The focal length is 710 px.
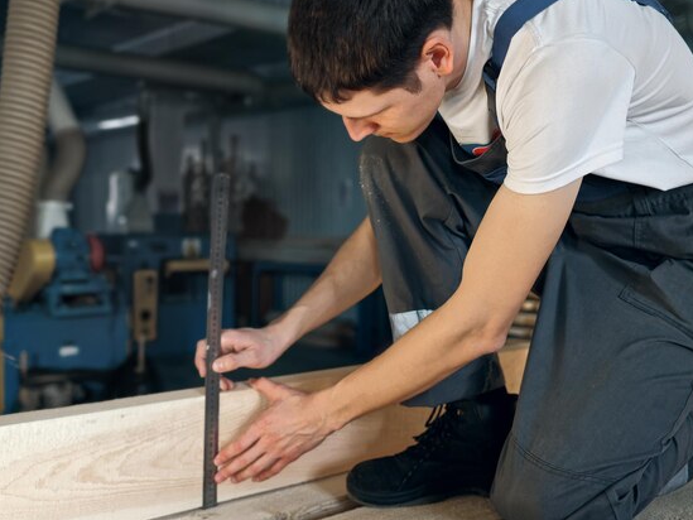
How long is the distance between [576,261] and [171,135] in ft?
16.0

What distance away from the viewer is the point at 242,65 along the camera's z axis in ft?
22.0

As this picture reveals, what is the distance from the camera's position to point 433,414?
1.24 m

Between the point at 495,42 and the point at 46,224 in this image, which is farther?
the point at 46,224

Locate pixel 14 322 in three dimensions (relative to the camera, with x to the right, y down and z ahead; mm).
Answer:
(-1333, 251, 2817)

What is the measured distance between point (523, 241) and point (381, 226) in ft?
1.22

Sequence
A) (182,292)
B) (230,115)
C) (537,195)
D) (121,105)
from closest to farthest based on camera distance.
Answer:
(537,195), (182,292), (230,115), (121,105)

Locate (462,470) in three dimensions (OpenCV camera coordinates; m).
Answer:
(0.18, 0.33, 1.12)

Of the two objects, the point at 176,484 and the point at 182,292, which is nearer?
the point at 176,484

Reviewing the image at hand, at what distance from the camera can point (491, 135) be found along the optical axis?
1.01 m

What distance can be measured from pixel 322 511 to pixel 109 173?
8.77 m

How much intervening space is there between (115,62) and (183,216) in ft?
4.87

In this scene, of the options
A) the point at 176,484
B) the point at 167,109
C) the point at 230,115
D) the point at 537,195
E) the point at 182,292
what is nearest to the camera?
the point at 537,195

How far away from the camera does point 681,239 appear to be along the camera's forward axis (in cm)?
95

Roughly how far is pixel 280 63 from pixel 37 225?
386 centimetres

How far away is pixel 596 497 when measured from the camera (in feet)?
3.07

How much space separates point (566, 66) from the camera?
0.80m

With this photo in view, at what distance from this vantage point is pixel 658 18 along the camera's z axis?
0.93m

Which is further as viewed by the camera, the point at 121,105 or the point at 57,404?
the point at 121,105

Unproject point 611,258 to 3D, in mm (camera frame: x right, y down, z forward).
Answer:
(375, -3, 1008)

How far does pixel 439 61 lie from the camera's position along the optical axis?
0.89m

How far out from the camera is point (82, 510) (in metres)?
0.97

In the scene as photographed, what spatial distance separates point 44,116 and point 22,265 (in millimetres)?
1332
